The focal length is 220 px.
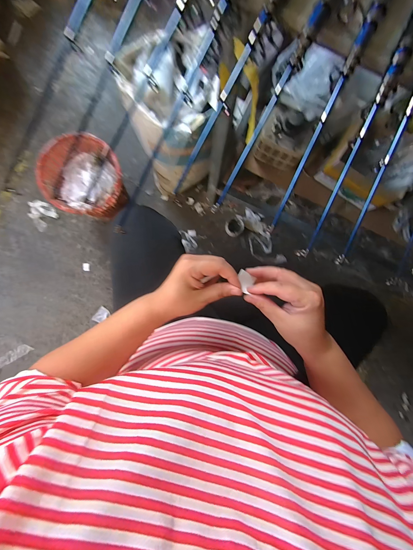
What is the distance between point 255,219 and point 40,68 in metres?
1.25

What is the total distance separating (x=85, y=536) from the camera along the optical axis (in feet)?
0.40

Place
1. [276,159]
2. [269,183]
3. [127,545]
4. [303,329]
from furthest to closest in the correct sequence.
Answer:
[269,183]
[276,159]
[303,329]
[127,545]

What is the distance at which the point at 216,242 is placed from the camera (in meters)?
1.05

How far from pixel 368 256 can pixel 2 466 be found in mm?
1278

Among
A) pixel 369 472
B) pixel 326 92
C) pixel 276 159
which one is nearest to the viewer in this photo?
pixel 369 472

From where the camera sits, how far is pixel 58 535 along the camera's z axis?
11.9cm

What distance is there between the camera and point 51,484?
0.440 ft

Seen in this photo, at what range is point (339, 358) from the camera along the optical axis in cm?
27.8

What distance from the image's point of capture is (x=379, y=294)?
1.07m

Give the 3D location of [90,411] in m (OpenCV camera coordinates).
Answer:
(-0.090, 0.106, 0.168)

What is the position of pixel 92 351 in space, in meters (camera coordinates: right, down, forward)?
(-0.145, 0.097, 0.274)

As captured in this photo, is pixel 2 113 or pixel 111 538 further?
pixel 2 113

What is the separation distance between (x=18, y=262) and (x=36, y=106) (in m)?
0.77

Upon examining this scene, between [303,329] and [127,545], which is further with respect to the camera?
[303,329]

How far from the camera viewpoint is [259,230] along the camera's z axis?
3.406ft

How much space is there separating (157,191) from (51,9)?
1.03 m

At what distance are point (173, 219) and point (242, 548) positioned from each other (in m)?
1.04

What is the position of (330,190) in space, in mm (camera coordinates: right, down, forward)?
(510, -352, 893)

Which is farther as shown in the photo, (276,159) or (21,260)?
(21,260)

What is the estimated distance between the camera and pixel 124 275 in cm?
47.2

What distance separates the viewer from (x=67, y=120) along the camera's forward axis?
1.05 m

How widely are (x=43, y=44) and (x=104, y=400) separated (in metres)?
1.62
